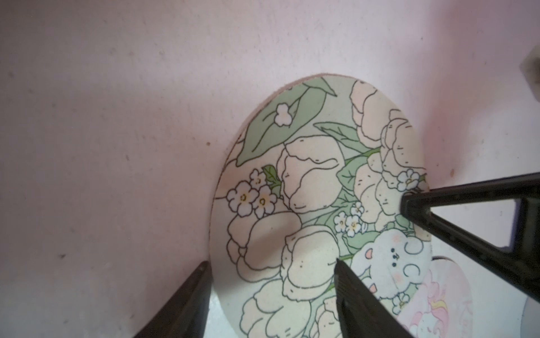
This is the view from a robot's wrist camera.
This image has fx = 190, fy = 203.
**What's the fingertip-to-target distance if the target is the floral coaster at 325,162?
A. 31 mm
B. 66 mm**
B.

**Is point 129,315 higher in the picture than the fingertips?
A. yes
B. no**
B.

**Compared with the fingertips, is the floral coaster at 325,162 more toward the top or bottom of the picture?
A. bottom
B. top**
B.

